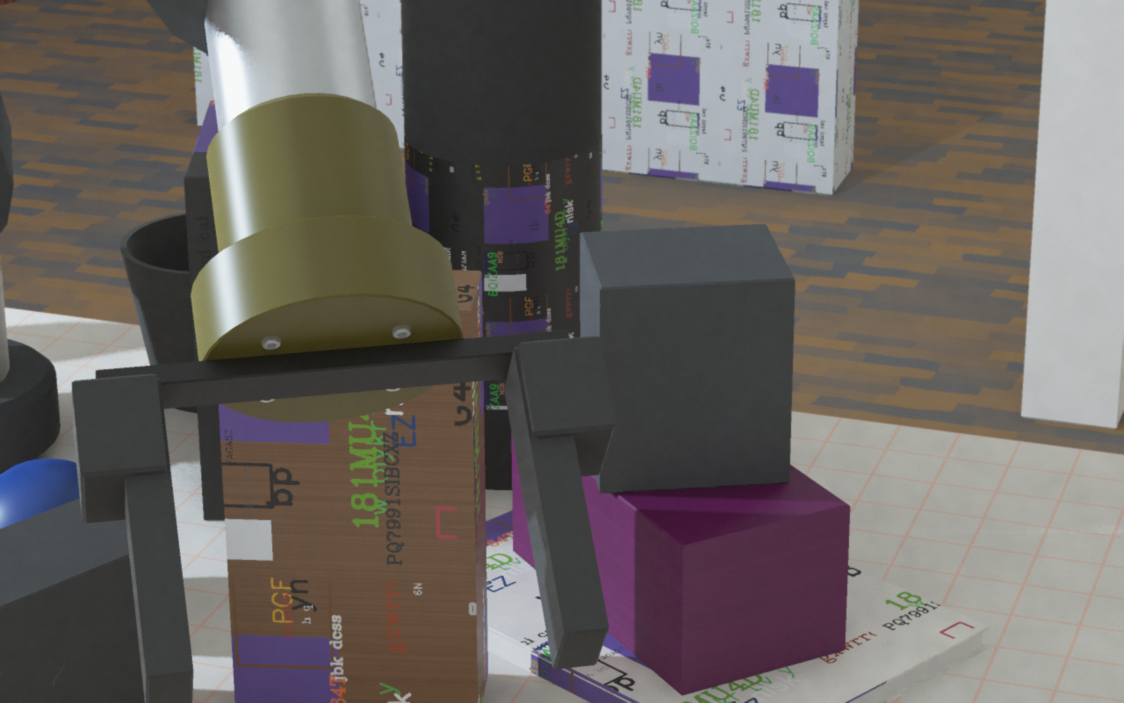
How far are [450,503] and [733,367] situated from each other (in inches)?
4.89

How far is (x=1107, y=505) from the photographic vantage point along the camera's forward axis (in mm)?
1321

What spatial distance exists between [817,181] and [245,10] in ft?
9.789

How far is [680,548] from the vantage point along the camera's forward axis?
1.121m

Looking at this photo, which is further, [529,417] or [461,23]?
[461,23]

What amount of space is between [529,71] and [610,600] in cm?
23.5

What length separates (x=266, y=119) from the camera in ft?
2.581

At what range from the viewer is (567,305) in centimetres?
131.4

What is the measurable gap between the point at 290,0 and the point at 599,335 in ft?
1.152

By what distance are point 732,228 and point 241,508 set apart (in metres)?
0.227

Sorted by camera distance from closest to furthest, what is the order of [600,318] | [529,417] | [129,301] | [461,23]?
[529,417] → [600,318] → [461,23] → [129,301]

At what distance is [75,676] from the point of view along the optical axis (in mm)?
1094

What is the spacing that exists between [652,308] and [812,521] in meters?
0.104

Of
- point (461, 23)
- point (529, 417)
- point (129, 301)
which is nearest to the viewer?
point (529, 417)

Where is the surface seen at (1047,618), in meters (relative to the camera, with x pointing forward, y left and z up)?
(1.224, -0.200, -0.110)

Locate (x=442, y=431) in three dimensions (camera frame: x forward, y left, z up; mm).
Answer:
(1100, 44, -29)

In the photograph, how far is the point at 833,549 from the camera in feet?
3.790

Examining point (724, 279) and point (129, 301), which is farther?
point (129, 301)

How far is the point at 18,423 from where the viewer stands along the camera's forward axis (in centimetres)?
134.9

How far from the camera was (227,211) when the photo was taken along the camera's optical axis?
2.577 feet

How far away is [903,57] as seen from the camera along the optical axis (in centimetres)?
430.7

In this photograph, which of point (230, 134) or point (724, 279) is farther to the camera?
point (724, 279)

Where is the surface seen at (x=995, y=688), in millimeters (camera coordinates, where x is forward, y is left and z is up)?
(1170, -171, -133)
